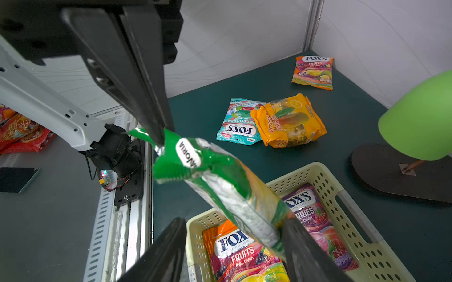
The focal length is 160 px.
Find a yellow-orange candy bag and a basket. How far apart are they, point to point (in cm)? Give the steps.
Yellow-orange candy bag: at (289, 124), depth: about 43.5 cm
Basket: at (382, 266), depth: about 25.6 cm
Offset in the image plane: about 24.4 cm
Depth offset = 43.5 - 25.6 = 17.9 cm
Distance = sqrt(offset in the image plane^2 + depth offset^2) = sqrt(24.4^2 + 17.9^2) = 30.3 cm
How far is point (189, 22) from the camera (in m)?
0.519
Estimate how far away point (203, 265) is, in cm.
28.2
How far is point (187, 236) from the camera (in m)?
0.279
